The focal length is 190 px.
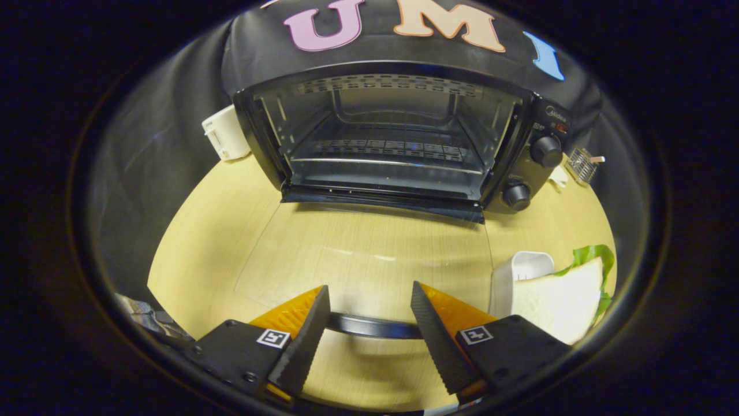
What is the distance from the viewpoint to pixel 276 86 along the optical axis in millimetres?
118

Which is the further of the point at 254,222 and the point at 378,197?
the point at 254,222

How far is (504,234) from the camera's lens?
22.7 centimetres

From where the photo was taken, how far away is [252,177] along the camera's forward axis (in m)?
0.338

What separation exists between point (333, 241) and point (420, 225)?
0.373 ft

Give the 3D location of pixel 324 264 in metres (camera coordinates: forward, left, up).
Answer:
(0.209, 0.059, -0.066)

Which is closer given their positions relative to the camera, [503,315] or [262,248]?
[503,315]

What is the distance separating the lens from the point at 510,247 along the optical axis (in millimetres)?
213

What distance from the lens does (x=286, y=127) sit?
0.605 ft

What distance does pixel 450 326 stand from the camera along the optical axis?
0.080 m

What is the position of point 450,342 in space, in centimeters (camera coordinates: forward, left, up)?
(6.4, -3.6, -6.8)

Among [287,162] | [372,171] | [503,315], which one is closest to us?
[503,315]

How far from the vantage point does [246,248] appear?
22.6 centimetres

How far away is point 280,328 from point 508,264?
0.202 meters

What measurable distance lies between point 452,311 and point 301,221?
22.8cm

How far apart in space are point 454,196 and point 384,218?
9.7 centimetres

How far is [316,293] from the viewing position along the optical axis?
130mm

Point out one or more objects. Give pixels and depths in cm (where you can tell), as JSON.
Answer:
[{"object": "white appliance", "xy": [224, 134], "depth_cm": 31.1}, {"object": "white dish", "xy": [519, 274]}, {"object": "wire rack", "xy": [387, 151]}, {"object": "table", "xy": [231, 231], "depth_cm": 24.7}, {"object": "sandwich", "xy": [562, 300]}]
